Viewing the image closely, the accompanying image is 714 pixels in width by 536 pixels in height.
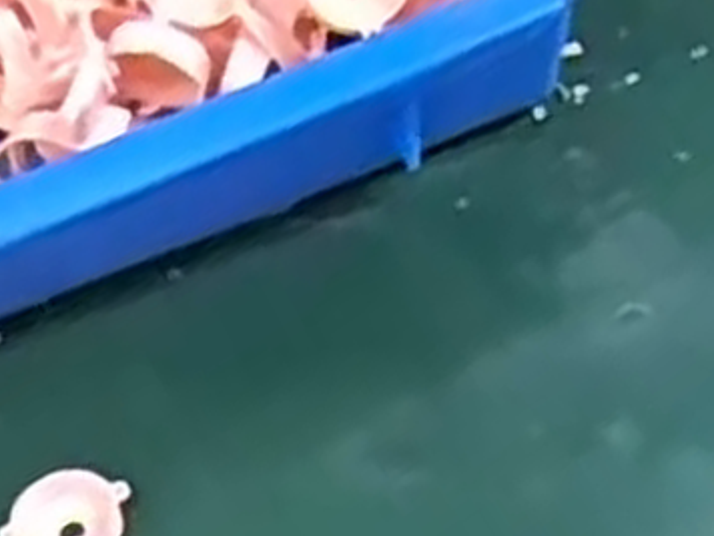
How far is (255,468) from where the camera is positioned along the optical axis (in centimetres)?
41.9

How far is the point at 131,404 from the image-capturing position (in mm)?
429

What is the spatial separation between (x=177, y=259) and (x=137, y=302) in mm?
18

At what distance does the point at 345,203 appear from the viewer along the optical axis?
462 mm

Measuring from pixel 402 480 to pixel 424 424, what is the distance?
19 millimetres

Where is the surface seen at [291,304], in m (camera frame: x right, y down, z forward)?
(-0.019, 0.011, 0.443)

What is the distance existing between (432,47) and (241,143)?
60 millimetres

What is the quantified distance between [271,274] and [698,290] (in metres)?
0.13

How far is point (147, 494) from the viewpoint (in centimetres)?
41.5

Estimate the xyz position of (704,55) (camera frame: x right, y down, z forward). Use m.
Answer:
(0.111, -0.067, 0.487)

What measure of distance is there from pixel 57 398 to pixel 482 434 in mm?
123

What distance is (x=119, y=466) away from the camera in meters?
0.42

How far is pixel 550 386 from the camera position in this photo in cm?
43.5

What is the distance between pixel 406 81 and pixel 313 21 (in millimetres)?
30

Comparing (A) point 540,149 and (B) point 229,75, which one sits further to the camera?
(A) point 540,149

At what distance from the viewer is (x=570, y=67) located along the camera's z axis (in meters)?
0.48

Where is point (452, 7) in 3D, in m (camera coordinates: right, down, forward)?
(0.026, -0.070, 0.415)

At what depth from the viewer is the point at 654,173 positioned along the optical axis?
46.8 cm

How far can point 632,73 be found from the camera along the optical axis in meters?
0.48
